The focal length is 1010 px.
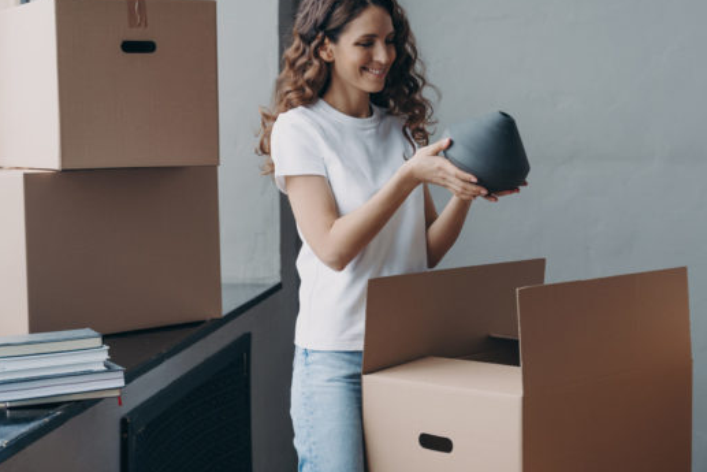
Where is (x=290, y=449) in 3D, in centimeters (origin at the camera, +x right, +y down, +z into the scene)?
(-18, 62, 293)

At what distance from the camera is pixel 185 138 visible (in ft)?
6.29

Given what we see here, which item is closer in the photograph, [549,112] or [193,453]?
[193,453]

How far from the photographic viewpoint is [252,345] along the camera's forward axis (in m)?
2.55

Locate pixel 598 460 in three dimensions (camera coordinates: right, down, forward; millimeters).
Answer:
(343, 315, 1405)

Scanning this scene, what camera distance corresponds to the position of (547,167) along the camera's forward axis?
2.93m

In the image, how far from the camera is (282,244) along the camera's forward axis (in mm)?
2752

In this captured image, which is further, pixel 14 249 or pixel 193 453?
pixel 193 453

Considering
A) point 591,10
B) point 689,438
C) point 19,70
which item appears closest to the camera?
point 689,438

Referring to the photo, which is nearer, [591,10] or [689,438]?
[689,438]

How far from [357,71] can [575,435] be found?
745 mm

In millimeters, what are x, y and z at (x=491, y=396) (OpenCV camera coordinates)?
(184, 213, 1340)

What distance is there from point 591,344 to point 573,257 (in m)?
1.59

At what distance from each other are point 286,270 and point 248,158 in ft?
1.09

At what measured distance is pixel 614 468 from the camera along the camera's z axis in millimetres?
1426

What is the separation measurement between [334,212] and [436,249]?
10.9 inches

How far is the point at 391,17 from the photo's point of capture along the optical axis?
1.82 metres

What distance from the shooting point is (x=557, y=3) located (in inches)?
114

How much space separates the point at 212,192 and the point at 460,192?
631 millimetres

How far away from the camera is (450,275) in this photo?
5.18ft

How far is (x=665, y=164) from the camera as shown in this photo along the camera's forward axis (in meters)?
2.89

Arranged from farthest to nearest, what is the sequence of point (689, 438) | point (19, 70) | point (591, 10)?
point (591, 10) → point (19, 70) → point (689, 438)

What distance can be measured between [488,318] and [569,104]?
1.41 m
